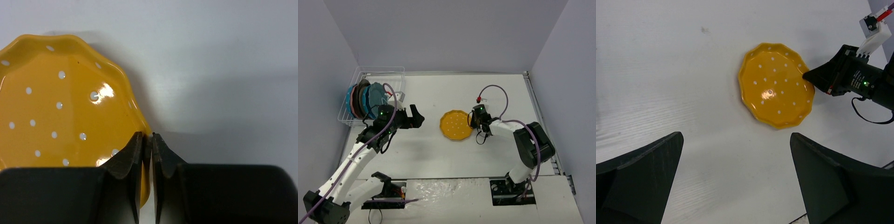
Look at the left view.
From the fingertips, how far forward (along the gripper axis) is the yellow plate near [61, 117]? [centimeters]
2.4 cm

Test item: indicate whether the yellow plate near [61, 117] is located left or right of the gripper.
left

